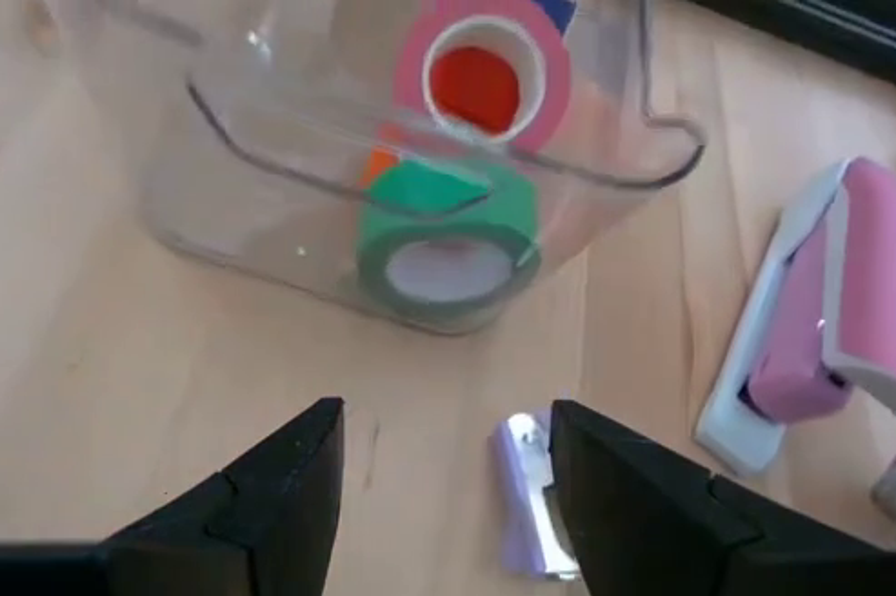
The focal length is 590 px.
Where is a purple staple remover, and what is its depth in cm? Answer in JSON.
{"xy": [535, 555], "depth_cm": 18.6}
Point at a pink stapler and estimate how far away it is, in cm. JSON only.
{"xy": [846, 320], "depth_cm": 19.2}
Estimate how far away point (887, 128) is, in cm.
36.9
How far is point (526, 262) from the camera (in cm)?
19.6
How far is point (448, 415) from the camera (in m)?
0.212
